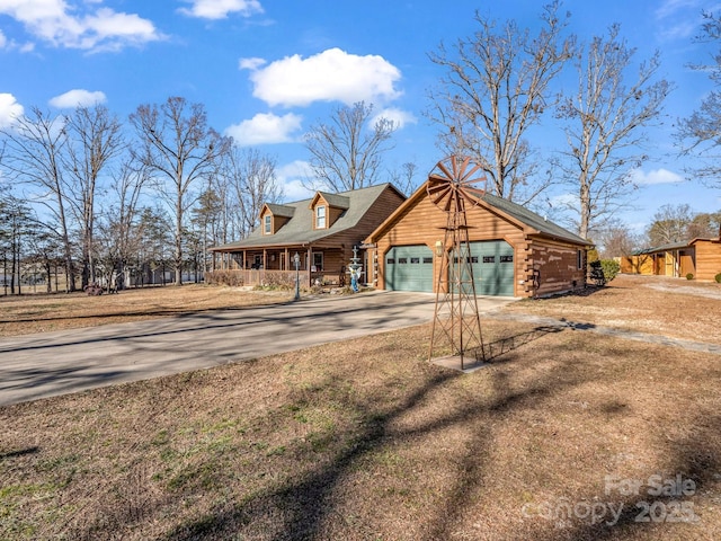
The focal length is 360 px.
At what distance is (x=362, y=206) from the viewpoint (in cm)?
2506

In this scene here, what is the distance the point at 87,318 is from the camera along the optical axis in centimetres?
1227

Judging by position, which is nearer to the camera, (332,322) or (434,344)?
(434,344)

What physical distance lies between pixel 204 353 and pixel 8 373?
3.02 m

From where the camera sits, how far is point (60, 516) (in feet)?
8.63

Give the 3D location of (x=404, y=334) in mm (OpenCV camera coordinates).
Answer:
(1083, 1549, 8648)

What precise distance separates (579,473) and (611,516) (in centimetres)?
50

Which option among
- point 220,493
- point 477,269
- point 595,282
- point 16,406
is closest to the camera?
point 220,493

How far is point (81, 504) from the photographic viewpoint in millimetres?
2768

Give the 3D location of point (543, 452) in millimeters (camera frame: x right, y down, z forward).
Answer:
(1793, 1782, 3480)

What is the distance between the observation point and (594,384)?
205 inches

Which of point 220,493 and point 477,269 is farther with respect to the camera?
point 477,269

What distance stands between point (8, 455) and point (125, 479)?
142cm

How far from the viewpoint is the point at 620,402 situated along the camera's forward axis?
15.1ft

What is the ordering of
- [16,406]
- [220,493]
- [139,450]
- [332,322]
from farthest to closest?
[332,322]
[16,406]
[139,450]
[220,493]

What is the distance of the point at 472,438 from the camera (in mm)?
3756

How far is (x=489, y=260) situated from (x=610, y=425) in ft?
42.0

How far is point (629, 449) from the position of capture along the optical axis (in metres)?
3.53

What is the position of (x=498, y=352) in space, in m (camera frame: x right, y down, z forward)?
(2.72, 1.61, 6.99)

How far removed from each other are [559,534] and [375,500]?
1.30 meters

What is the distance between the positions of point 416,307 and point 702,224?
6008cm

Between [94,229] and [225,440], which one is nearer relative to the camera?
[225,440]

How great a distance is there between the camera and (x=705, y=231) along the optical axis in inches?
1944
